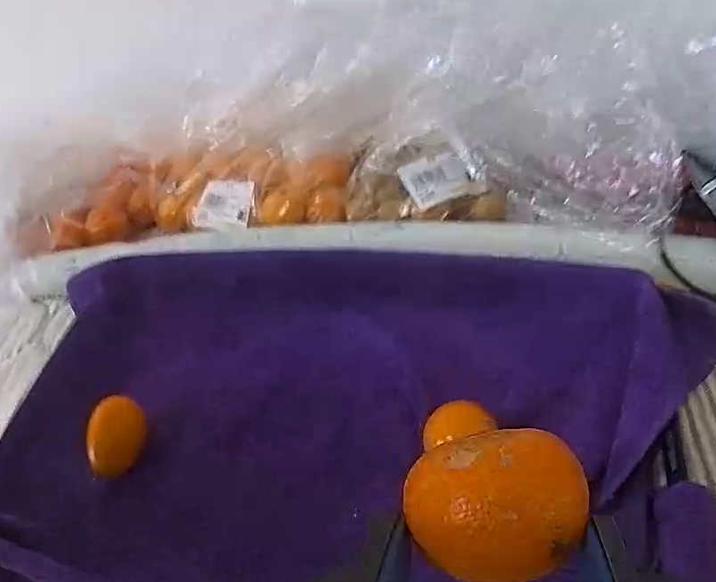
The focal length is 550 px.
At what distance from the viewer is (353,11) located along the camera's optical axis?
38.0 centimetres

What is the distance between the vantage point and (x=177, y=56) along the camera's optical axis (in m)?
0.427

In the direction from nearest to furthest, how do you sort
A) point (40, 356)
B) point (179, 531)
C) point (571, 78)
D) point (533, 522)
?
1. point (533, 522)
2. point (179, 531)
3. point (571, 78)
4. point (40, 356)

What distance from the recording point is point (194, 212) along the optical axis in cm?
41.6

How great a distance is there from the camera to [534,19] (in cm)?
32.5

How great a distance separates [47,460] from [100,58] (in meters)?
0.357

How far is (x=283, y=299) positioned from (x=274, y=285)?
10 mm

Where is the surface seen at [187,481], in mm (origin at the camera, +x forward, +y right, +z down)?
(245, -86, 86)

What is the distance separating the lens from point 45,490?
0.244 metres

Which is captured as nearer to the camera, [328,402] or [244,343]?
[328,402]

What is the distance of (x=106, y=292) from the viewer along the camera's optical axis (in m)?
0.327

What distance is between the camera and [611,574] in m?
0.078

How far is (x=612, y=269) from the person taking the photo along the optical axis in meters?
0.264

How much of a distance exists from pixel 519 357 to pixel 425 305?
6.1 cm

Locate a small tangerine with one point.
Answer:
(458, 422)

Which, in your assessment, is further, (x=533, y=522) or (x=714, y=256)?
(x=714, y=256)

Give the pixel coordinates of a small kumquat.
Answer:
(115, 434)

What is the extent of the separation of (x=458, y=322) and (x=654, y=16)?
208 millimetres

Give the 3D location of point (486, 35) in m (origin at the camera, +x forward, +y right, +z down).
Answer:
(0.348, 0.078, -0.182)
